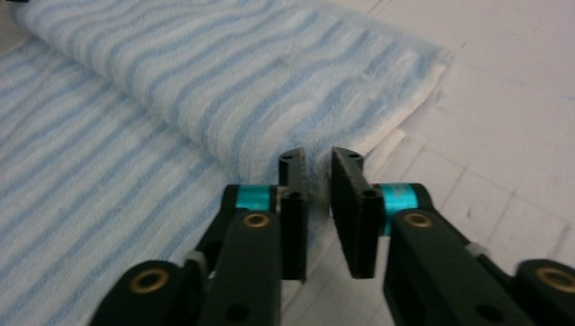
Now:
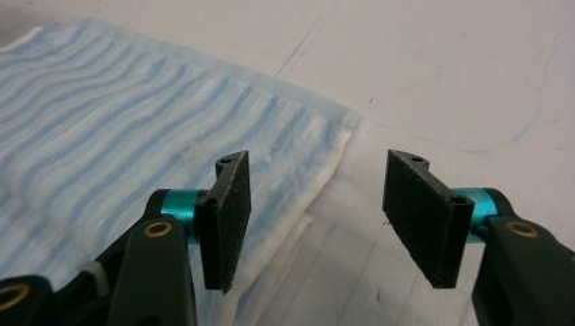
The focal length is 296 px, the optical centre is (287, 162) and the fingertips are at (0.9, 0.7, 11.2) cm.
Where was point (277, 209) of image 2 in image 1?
[376, 115]
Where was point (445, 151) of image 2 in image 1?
[543, 95]
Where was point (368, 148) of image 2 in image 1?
[459, 85]
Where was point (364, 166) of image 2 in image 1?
[455, 100]
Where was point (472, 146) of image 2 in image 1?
[572, 93]
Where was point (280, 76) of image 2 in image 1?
[372, 14]
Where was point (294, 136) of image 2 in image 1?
[388, 63]
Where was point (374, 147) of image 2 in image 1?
[466, 85]
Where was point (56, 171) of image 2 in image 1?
[160, 62]
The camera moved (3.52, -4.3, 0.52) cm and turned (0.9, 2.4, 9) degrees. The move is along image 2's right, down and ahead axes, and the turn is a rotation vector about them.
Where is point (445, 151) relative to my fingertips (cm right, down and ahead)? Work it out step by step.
Match in image 1: (543, 95)
Lens distortion: small
Corrected for the turn = (543, 95) rotated by (-0.9, -2.4, -9) degrees = (509, 65)
Disparity in y = 65 − 151 = -86 px
Pixels from centre = 65 − 162 = -97 px
Depth = (focal length × move down − pixels from centre × move ahead) / disparity = (296 × (-4.3) − (-97) × 0.52) / (-86) = (-1272.8 − (-50.44)) / (-86) = -1222.36 / (-86) = 14.2 cm
Right of the camera = (x − centre x) × depth / focal length = (445 − 287) × 14.2 / 296 = 7.6 cm
Down from the camera = (y − centre y) × depth / focal length = (151 − 162) × 14.2 / 296 = -0.5 cm
From the fingertips = (right, down, depth) − fingertips = (7.6, -0.5, 14.2) − (0.9, 0.7, 11.2) = (6.7, -1.2, 3.0) cm
Would the fingertips close on that exact spot? no
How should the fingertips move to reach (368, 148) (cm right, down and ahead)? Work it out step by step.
Match in image 1: (459, 85)
Lens distortion: small
Corrected for the turn = (459, 85) rotated by (-0.9, -2.4, -9) degrees = (429, 67)
Disparity in y = 67 − 148 = -81 px
Pixels from centre = 67 − 162 = -95 px
Depth = (focal length × move down − pixels from centre × move ahead) / disparity = (296 × (-4.3) − (-95) × 0.52) / (-81) = (-1272.8 − (-49.4)) / (-81) = -1223.4 / (-81) = 15.1 cm
Right of the camera = (x − centre x) × depth / focal length = (368 − 287) × 15.1 / 296 = 4.1 cm
Down from the camera = (y − centre y) × depth / focal length = (148 − 162) × 15.1 / 296 = -0.7 cm
From the fingertips = (right, down, depth) − fingertips = (4.1, -0.7, 15.1) − (0.9, 0.7, 11.2) = (3.2, -1.4, 3.9) cm
Would the fingertips close on that exact spot? no
